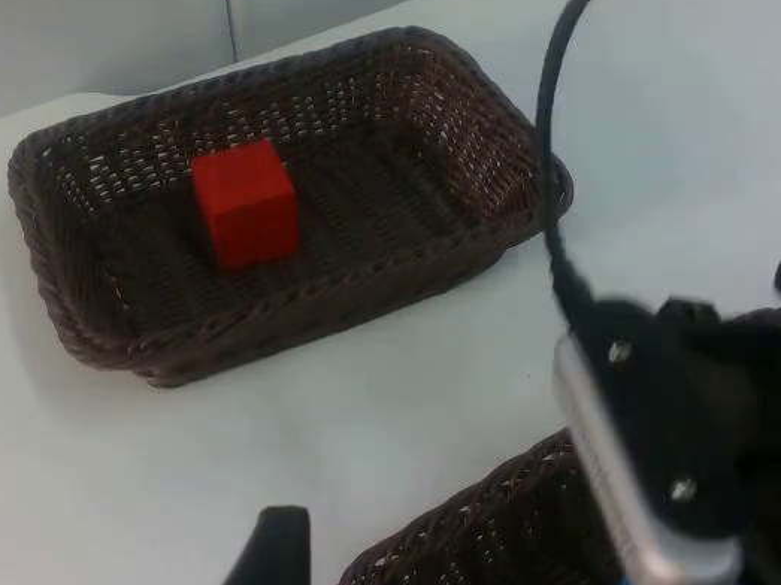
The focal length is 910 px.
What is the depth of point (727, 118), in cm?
63.9
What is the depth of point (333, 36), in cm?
71.7
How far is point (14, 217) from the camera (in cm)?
60.6
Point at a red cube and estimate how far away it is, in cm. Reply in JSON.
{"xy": [241, 181], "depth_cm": 51.8}
